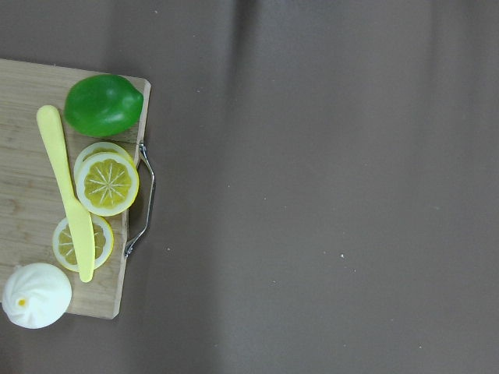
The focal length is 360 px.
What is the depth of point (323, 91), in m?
0.367
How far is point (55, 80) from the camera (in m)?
0.352
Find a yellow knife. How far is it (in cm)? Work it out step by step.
Position in the image: (47, 114)
Edge pixels: (46, 105), (92, 273)
Size in the image = sqrt((92 - 46)^2 + (273 - 105)^2) = 174 px
Real size ≈ 16.7 cm
Depth = focal length * real size / size in the image = 360 * 16.7 / 174 = 34.6 cm
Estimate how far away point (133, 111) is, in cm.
32.1
